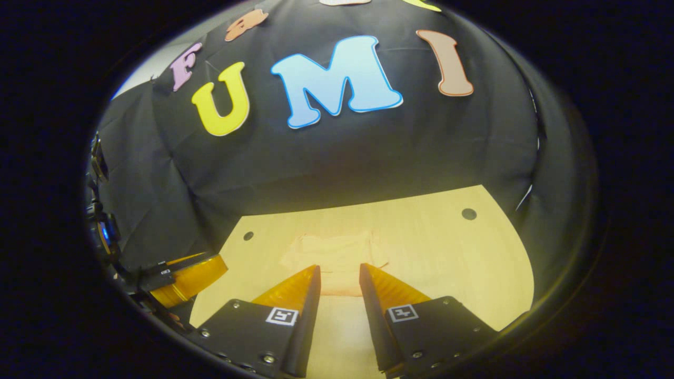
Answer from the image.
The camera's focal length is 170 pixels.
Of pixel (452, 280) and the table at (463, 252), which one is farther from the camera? The table at (463, 252)
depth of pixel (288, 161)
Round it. Roughly 58 centimetres
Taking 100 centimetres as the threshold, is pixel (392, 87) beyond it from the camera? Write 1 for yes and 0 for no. 0
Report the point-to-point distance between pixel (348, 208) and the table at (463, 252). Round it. Roughly 46 centimetres
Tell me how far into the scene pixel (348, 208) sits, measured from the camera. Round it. Roughly 66 centimetres
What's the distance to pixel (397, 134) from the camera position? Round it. Roughly 48 centimetres
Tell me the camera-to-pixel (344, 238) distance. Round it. Roughly 53 centimetres
